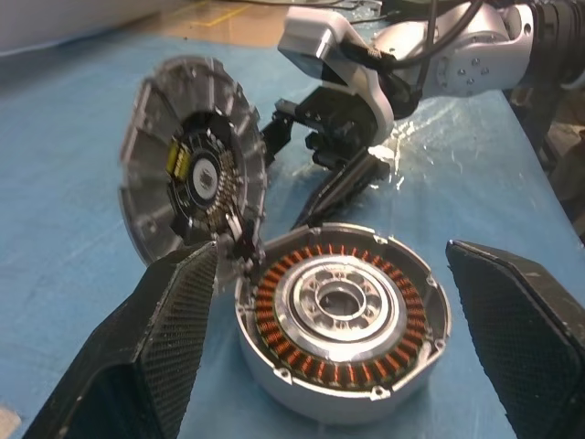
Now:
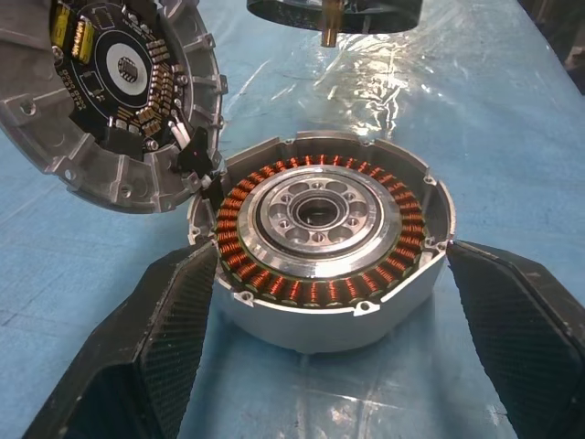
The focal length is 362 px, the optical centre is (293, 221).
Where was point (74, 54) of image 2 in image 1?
[176, 175]
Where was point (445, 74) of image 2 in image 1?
[443, 167]
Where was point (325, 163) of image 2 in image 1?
[345, 253]
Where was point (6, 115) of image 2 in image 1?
[138, 233]
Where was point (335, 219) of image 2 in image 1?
[354, 310]
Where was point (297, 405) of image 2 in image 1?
out of view
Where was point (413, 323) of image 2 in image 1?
[411, 401]
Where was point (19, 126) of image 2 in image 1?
[143, 240]
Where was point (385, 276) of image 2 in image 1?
[393, 364]
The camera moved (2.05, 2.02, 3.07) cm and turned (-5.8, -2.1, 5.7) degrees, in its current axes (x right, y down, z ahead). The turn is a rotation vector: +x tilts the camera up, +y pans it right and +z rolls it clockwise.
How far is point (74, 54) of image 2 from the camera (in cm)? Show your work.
Match in image 1: (176, 175)
Lens distortion: small
Without the rotation = (176, 175) rotated by (5.8, 2.1, -5.7) degrees = (183, 149)
Disparity in x = 183 - 74 = 109 px
Pixels from centre = 183 - 293 = -110 px
Depth = (focal length * move right - pixels from centre * move ahead) / disparity = (362 * 2.05 - (-110) * 3.07) / 109 = (742.1 - (-337.7)) / 109 = 1079.8 / 109 = 9.9 cm
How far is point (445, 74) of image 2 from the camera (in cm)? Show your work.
Match in image 1: (443, 167)
Lens distortion: small
Without the rotation = (443, 167) rotated by (5.8, 2.1, -5.7) degrees = (454, 112)
Disparity in y = 112 - 74 = 38 px
Pixels from centre = 112 - 221 = -109 px
Depth = (focal length * move down - pixels from centre * move ahead) / disparity = (362 * 2.02 - (-109) * 3.07) / 38 = (731.24 - (-334.63)) / 38 = 1065.87 / 38 = 28.0 cm
